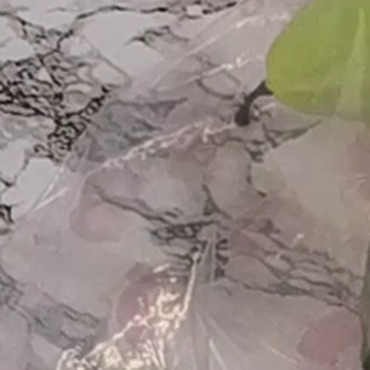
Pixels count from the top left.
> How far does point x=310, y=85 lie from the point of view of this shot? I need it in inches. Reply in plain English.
Point x=310, y=85 appears at a camera distance of 6.3 in.
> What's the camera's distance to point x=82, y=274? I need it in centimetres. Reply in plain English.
From the lens, point x=82, y=274 is about 20.6 cm away.
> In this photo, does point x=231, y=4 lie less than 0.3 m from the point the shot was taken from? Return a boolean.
true
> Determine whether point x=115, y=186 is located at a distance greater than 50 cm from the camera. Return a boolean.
false
